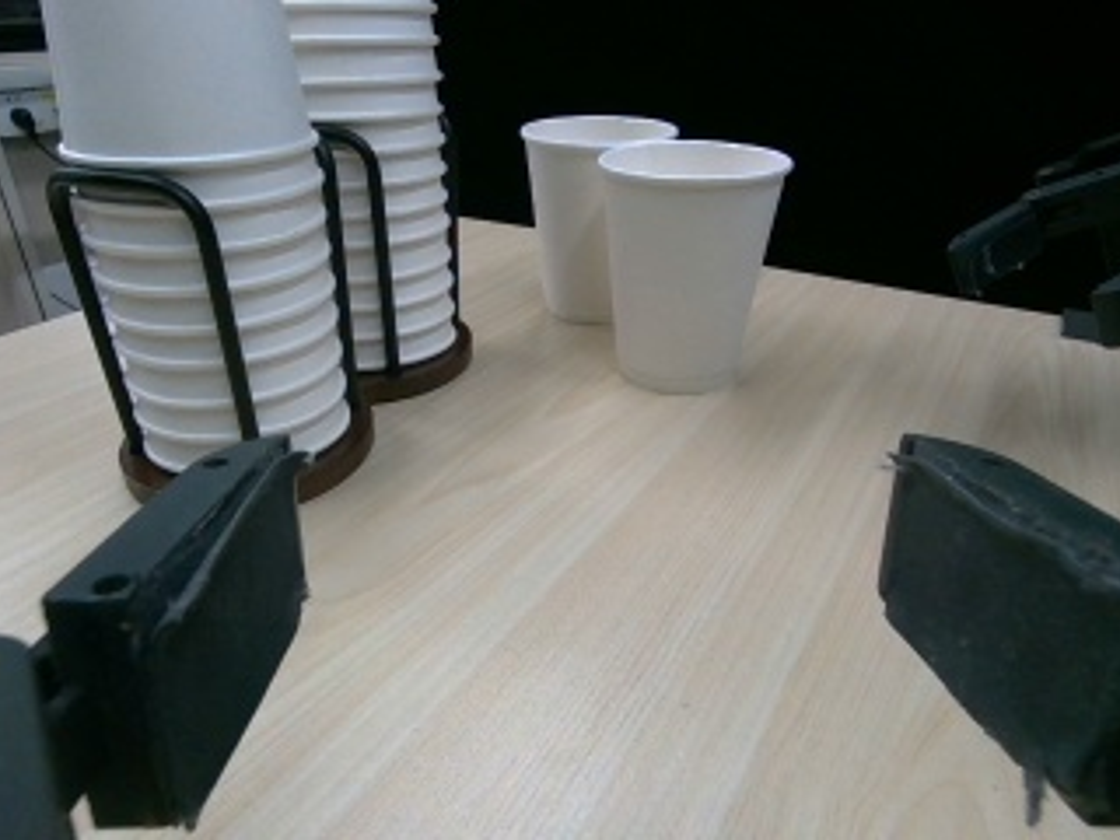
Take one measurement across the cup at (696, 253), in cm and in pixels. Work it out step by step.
True span ≈ 12.9 cm
Edge pixels: (696, 141), (696, 390)
Apparent span = 390 - 141 = 249 px
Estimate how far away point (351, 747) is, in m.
0.206
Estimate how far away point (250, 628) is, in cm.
8.2
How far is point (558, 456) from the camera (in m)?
0.334
